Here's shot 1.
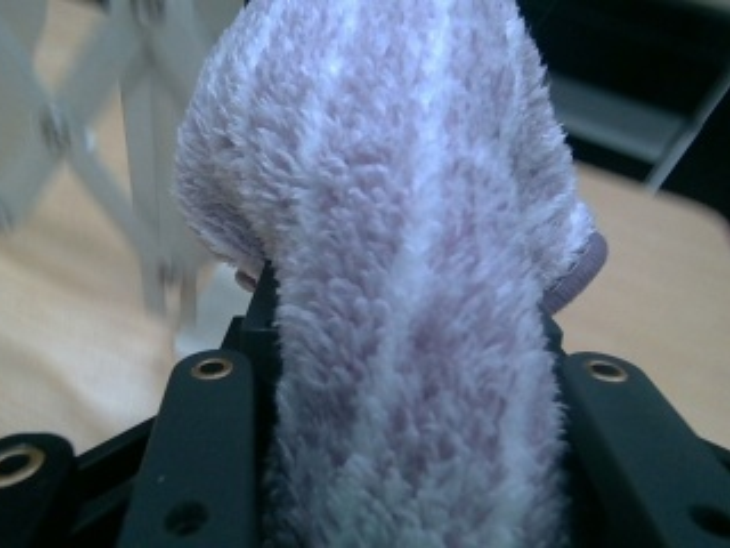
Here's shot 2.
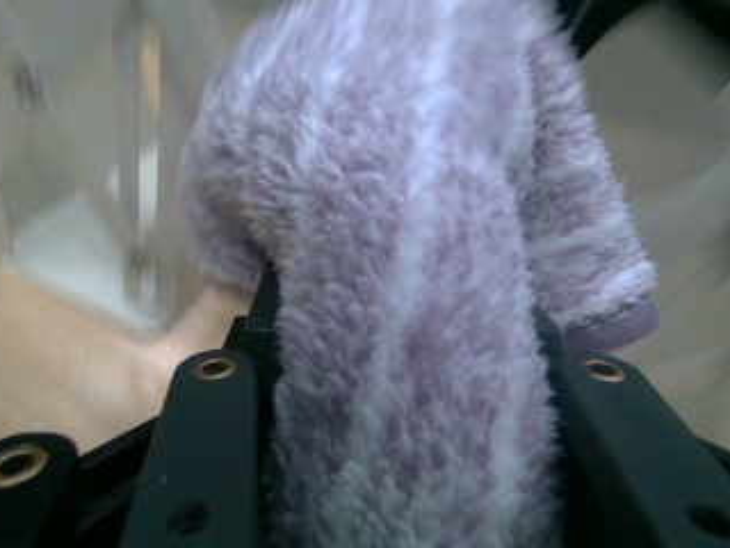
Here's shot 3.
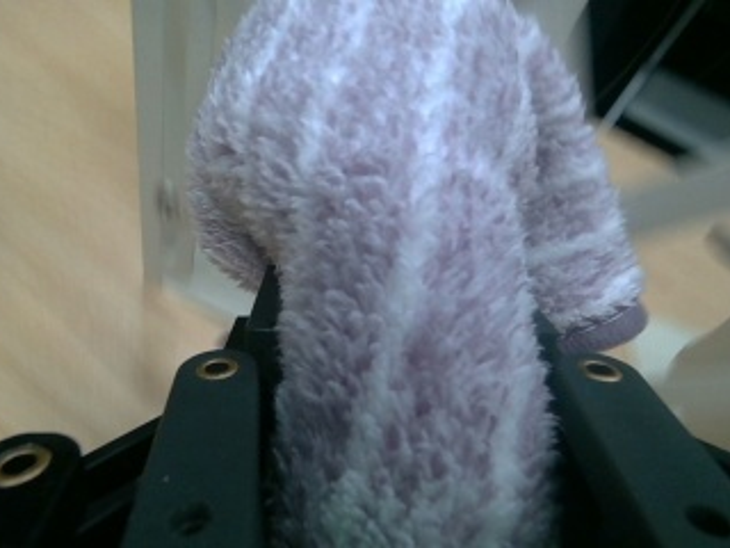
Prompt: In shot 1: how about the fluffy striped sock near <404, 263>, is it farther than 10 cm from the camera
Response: No.

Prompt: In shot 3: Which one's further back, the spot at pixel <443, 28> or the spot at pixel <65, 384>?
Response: The spot at pixel <65, 384>.

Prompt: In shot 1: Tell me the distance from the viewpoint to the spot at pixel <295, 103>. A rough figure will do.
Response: Depth: 8 cm.

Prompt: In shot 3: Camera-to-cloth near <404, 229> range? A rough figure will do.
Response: 7 cm, roughly.

